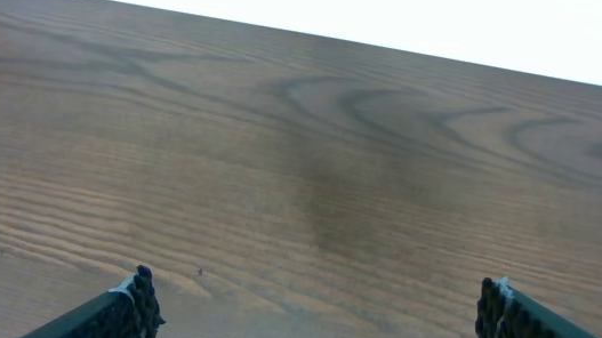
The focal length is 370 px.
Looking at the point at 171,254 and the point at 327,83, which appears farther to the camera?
the point at 327,83

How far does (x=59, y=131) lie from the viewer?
17.25 inches

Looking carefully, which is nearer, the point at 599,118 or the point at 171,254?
the point at 171,254

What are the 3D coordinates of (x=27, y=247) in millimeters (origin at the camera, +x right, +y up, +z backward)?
(-271, -78, -381)

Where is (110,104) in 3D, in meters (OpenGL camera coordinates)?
(-0.226, 0.077, -0.454)

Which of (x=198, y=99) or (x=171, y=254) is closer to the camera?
(x=171, y=254)

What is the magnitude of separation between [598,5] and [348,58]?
27.6 centimetres

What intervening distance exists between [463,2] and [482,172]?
0.19 m

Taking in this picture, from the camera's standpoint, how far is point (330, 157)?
42.2 cm

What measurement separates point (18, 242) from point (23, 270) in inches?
1.18

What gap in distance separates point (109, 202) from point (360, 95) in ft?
1.01

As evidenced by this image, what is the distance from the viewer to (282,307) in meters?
0.35

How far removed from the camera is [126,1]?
52.5 cm

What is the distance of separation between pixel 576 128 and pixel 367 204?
287 millimetres

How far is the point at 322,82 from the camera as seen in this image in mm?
467

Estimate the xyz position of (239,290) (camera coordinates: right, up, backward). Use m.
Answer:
(-0.059, -0.117, -0.361)

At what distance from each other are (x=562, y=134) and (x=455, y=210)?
18.1 cm

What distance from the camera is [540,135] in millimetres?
434

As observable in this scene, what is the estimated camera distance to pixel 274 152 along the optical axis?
1.396 ft

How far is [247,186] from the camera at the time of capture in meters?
0.41

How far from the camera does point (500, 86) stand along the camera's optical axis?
18.31 inches
